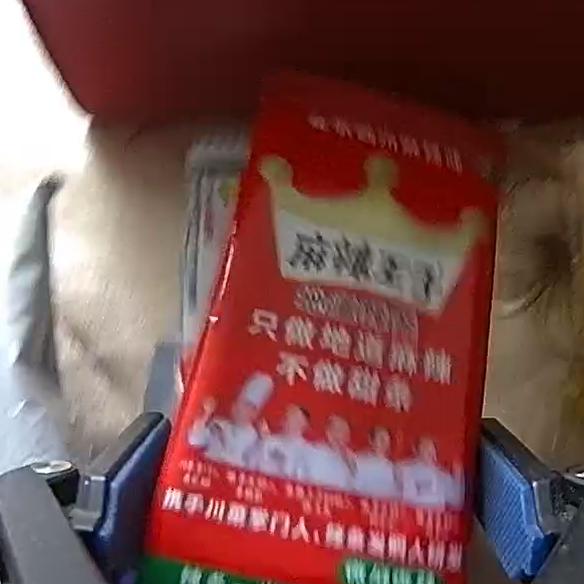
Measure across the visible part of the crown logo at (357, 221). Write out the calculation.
Actual size ~ 4.2 cm
Edges: (272, 202), (470, 248)
Size in the image = sqrt((470 - 272)**2 + (248 - 202)**2) = 203 px
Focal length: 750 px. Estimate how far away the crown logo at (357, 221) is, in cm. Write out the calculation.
Depth = focal length * actual size / size in the image = 750 * 4.2 / 203 = 15.5 cm
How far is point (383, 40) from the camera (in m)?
0.17
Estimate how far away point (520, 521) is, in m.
0.11
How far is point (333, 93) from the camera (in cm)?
16.6
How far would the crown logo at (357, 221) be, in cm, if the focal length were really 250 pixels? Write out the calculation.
Depth = focal length * actual size / size in the image = 250 * 4.2 / 203 = 5.2 cm
